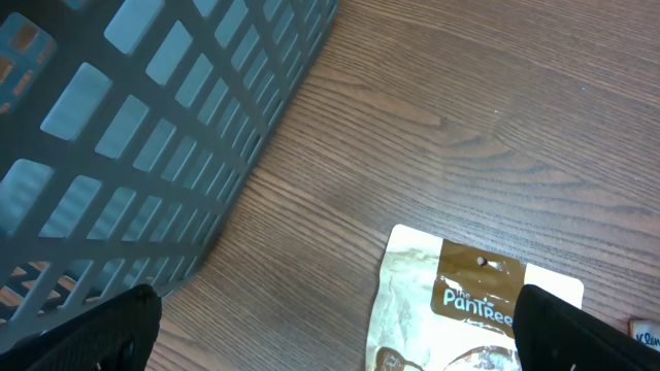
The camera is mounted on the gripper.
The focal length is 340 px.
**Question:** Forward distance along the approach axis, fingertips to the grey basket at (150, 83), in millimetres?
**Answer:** ~73 mm

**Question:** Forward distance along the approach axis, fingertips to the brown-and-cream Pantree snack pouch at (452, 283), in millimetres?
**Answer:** ~133 mm

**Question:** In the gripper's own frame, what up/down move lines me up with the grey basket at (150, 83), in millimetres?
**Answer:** Up 50 mm

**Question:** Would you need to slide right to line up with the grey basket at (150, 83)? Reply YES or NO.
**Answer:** NO

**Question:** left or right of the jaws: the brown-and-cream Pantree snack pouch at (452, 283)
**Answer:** Right

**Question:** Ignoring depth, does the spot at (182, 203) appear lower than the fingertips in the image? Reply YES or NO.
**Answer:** NO

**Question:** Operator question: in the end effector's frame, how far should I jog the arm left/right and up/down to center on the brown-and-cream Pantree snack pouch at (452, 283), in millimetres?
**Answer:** Right 96 mm / down 114 mm

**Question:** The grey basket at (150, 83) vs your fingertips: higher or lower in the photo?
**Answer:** Higher

